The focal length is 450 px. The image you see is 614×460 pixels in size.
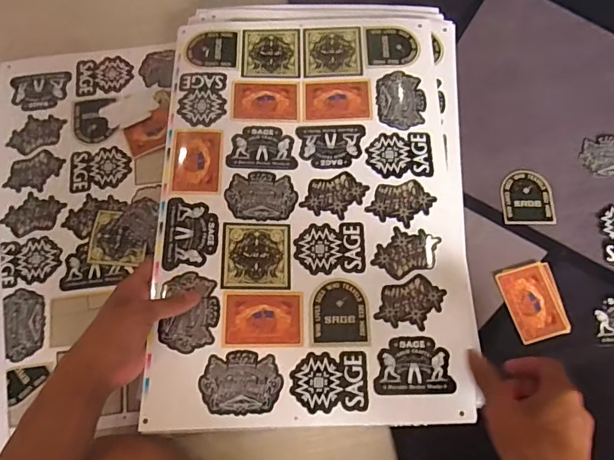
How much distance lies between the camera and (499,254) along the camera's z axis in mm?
521

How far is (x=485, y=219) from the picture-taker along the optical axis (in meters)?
0.538

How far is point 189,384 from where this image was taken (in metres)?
0.436

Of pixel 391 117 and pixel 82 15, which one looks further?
pixel 82 15

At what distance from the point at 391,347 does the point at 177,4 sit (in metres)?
0.574

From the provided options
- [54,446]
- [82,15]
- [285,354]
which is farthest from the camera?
[82,15]

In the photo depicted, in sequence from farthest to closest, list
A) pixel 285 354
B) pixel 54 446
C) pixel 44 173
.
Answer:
pixel 44 173
pixel 285 354
pixel 54 446

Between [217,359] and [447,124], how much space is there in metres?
0.374

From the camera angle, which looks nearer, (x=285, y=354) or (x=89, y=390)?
(x=89, y=390)

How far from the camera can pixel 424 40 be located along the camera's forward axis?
0.566 meters

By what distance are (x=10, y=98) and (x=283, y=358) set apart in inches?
19.35

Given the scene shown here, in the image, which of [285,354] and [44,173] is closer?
[285,354]

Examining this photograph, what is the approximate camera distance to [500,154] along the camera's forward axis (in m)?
0.558

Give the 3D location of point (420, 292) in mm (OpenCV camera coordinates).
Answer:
(119, 66, 475)

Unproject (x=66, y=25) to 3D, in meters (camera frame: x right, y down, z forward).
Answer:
(-0.345, -0.294, 0.645)

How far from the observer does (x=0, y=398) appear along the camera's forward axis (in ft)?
1.592

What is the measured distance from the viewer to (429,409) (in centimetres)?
44.5

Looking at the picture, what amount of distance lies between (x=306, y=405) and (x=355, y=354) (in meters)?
0.069

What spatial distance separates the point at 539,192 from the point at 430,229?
0.160 m

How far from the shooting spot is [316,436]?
0.481 meters

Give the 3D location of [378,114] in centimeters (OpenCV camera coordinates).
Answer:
(8.5, -13.8, 53.5)

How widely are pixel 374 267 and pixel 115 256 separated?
300 millimetres

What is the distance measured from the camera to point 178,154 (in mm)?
510
